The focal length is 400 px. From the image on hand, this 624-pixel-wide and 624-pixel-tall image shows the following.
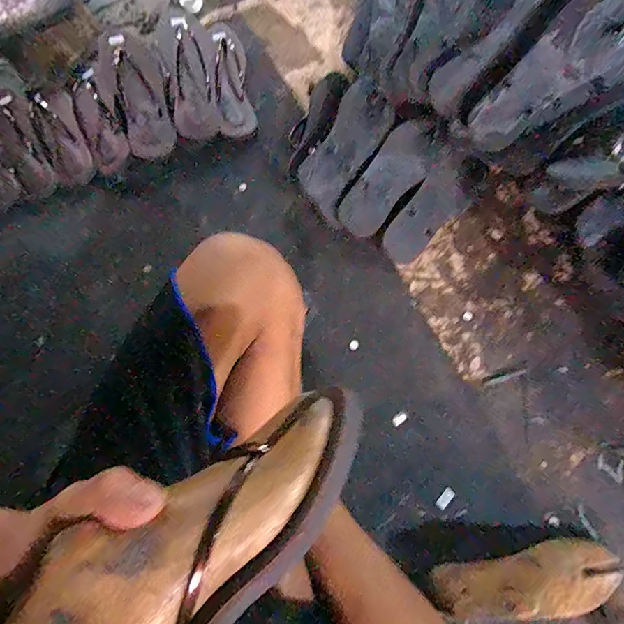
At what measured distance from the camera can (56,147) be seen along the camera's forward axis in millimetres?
694

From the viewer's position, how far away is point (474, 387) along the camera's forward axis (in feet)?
1.919

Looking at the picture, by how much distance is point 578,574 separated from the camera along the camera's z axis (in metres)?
0.472

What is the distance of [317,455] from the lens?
0.225 meters

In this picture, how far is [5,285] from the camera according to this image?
1.926 ft

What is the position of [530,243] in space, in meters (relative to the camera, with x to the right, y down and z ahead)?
(0.349, -0.109, 0.641)

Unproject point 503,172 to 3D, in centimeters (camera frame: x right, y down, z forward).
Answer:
(29.9, -21.7, 62.6)

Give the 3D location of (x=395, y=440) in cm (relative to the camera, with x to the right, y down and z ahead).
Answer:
(11.6, 17.8, 55.7)

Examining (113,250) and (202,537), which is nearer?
(202,537)

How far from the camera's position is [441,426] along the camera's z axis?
1.856 feet

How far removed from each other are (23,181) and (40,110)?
140 mm

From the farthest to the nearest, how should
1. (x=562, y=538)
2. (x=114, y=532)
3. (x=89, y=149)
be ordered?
(x=89, y=149) > (x=562, y=538) > (x=114, y=532)

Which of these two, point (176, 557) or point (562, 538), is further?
point (562, 538)

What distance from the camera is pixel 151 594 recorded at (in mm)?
203

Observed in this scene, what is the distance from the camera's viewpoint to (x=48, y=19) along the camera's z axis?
77.0 centimetres

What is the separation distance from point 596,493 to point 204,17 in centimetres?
107.9

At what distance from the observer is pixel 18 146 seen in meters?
0.712

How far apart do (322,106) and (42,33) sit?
0.586 meters

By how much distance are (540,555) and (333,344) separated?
1.190 feet

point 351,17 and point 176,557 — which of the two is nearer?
point 176,557

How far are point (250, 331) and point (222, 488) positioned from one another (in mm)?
193

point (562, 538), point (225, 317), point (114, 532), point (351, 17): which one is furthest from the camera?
point (351, 17)

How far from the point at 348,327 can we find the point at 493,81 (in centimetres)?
40.7
